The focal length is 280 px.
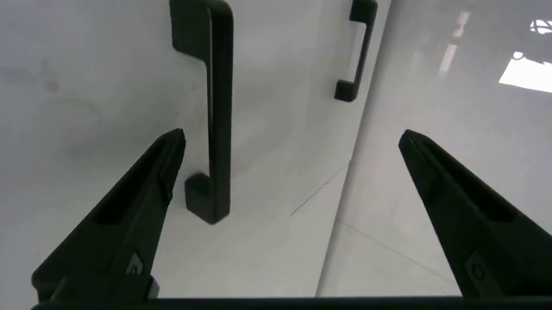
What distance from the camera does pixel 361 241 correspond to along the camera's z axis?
22.36 inches

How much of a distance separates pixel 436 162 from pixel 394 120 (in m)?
0.375

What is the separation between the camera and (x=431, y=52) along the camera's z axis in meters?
0.386

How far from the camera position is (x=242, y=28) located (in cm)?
17.6

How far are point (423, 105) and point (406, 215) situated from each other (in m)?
0.194

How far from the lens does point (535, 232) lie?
0.074 meters

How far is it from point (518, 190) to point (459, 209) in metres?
0.387

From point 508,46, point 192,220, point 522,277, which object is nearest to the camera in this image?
point 522,277

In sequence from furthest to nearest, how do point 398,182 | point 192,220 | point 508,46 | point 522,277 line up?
point 398,182 → point 508,46 → point 192,220 → point 522,277

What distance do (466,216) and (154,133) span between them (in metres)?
0.143

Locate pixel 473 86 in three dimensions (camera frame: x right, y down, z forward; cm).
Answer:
(26.5, -9.6, 36.6)

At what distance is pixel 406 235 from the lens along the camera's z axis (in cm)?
49.7

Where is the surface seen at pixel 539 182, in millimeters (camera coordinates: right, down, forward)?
(339, 30, 350)

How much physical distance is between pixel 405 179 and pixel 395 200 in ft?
0.149

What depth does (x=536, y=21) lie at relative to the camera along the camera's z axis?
1.018ft

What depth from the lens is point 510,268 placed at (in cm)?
6.9

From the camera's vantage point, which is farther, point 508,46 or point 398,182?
point 398,182

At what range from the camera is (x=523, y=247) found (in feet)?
0.231

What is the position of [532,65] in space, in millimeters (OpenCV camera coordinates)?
(304, -110, 322)

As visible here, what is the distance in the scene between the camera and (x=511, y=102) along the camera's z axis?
34.5 cm

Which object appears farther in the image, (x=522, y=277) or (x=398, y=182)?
(x=398, y=182)

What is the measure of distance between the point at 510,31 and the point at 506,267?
15.09 inches

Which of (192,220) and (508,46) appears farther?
(508,46)
